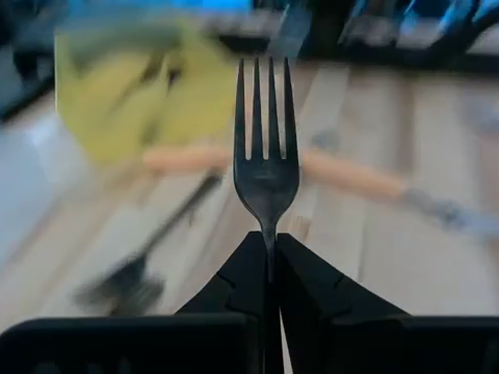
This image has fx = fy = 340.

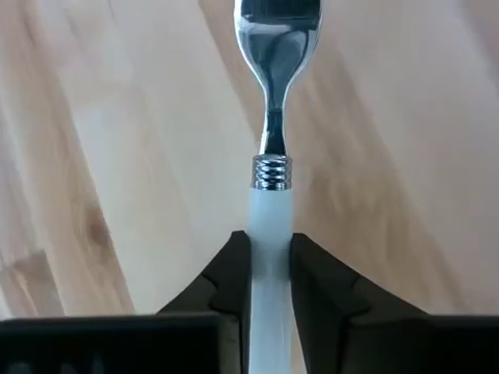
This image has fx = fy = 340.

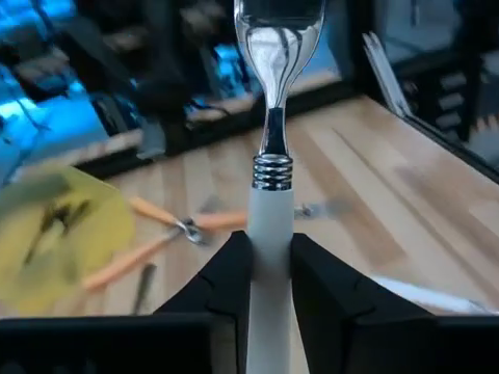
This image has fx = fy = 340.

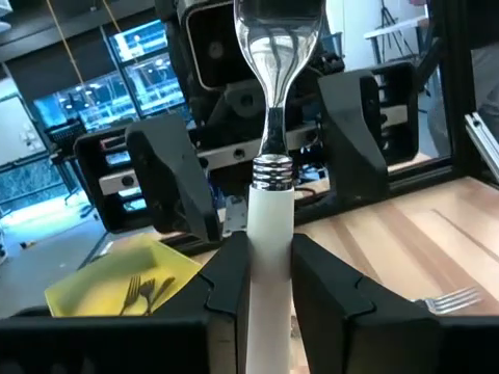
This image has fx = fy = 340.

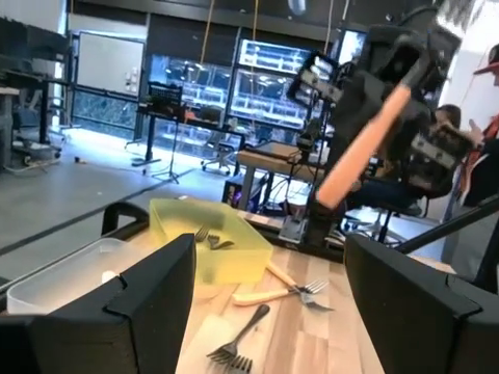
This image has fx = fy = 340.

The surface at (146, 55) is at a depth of 4.772 m.
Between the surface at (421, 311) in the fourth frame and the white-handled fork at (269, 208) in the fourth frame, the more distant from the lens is the white-handled fork at (269, 208) in the fourth frame.
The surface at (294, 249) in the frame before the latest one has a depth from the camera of 0.093 m.
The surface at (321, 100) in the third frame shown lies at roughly 0.638 m from the camera.
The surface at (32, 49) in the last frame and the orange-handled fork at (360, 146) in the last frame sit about 4.141 m from each other.
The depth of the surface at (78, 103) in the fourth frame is 4.197 m.
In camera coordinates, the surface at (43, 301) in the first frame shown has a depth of 0.246 m.
